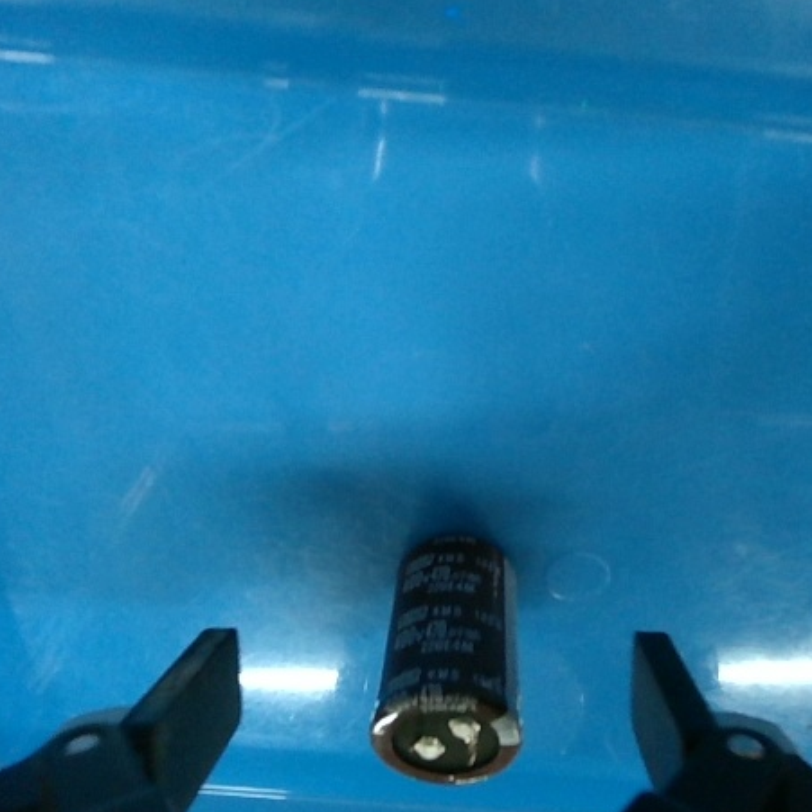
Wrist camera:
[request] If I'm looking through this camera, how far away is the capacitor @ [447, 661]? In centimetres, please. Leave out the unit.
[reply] 13.8
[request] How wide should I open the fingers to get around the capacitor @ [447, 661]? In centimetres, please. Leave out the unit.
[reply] 2.8
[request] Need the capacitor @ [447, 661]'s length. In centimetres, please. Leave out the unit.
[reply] 5.3
